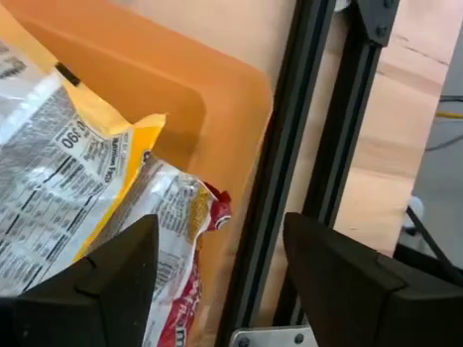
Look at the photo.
forward gripper travel left to the orange tray at pixel (179, 84): 0.133 metres.
vertical end effector jog to the orange tray at pixel (179, 84) in wrist frame: Up 0.037 metres.
L/R offset from the fingertips to the orange tray at pixel (179, 84): Left 0.023 metres.
